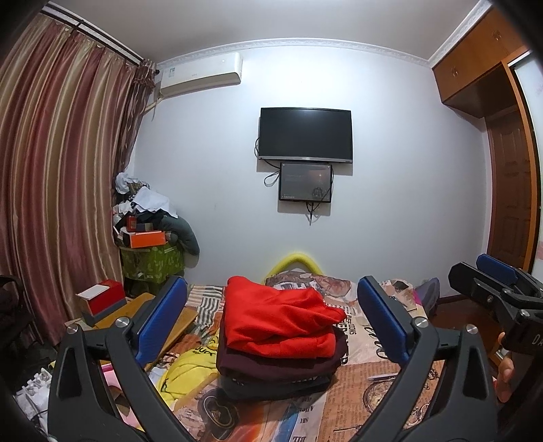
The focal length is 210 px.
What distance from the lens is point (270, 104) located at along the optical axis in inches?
61.56

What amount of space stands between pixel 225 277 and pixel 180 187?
2.933ft

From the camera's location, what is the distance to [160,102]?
1.69m

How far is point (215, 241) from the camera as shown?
5.693 ft

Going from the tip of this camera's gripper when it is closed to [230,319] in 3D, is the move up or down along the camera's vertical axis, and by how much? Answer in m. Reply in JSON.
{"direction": "down", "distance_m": 0.137}

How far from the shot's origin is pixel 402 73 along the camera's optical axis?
53.50 inches

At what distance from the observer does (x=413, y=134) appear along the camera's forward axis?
1.43 meters

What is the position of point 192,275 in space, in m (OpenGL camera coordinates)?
(-0.744, -0.517, -1.798)

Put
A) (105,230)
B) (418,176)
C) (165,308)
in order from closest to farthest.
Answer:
(165,308), (105,230), (418,176)

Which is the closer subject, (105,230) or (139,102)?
(105,230)

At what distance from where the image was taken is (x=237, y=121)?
63.63 inches

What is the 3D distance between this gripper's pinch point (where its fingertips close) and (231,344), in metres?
0.24

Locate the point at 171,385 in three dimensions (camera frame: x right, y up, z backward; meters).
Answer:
(-0.258, -0.426, -0.360)

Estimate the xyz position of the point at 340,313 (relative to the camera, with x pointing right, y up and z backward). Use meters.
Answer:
(0.137, -0.189, -0.374)

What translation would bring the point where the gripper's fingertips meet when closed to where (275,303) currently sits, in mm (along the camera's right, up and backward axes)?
(7, -141, -282)

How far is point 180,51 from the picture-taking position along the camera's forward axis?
1.48 metres

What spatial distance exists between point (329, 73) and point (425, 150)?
1.10 metres

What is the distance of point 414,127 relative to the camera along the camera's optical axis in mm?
1415

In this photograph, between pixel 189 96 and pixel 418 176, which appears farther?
pixel 189 96

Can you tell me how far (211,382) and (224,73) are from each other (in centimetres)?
199.0

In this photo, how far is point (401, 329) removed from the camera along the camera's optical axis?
0.238 feet

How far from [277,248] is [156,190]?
1.26 metres

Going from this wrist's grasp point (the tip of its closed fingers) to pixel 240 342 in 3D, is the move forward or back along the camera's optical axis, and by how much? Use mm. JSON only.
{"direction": "forward", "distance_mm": 167}

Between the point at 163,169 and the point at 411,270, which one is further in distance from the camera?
the point at 163,169

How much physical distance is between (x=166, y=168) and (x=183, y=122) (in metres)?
0.47

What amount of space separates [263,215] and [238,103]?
1000 millimetres

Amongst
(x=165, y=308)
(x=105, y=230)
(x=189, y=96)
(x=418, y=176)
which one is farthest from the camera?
(x=189, y=96)
